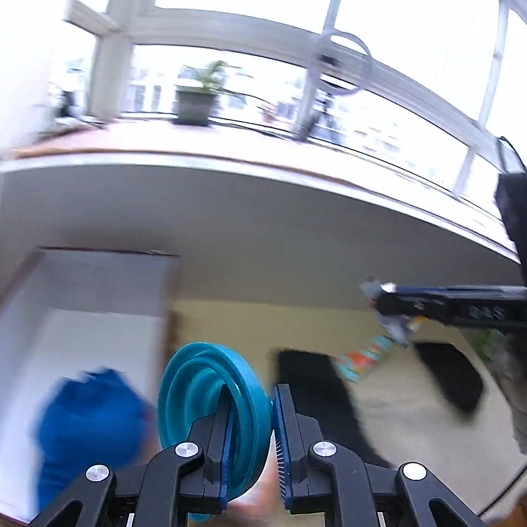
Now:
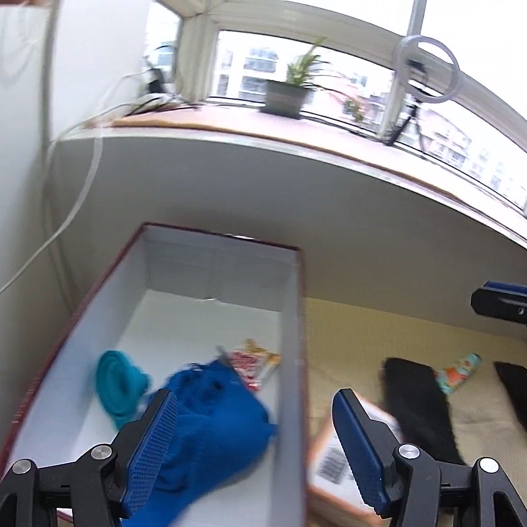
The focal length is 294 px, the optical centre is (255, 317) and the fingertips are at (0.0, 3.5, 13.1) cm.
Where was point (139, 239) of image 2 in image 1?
[39, 264]
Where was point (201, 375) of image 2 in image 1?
[90, 382]
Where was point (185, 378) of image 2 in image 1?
[73, 386]
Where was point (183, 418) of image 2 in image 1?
[65, 421]
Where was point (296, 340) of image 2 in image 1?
[160, 340]
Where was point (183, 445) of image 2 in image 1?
[66, 445]
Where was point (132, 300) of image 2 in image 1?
[35, 321]
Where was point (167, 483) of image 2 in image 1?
[61, 481]
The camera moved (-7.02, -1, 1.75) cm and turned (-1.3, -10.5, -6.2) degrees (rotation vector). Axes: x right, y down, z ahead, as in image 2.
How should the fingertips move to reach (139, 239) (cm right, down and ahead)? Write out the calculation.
Same point in image 1: (39, 264)
Lens distortion: too large to triangulate
Estimated depth: about 29.8 cm
Right of the camera: about -12.7 cm
Down from the camera: about -8.6 cm
From the fingertips = (right, down, depth) - fingertips = (-12.7, -8.6, 29.8) - (0.0, 3.5, 13.1) = (-12.7, -12.1, 16.7) cm
Between the fingers? no
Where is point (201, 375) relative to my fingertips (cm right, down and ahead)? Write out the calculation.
Same point in image 1: (90, 382)
Lens distortion: too large to triangulate
Estimated depth: about 26.4 cm
Right of the camera: about -5.0 cm
Down from the camera: about 5.3 cm
From the fingertips = (right, down, depth) - fingertips = (-5.0, 5.3, 26.4) - (0.0, 3.5, 13.1) = (-5.0, 1.8, 13.3) cm
Between the fingers? no
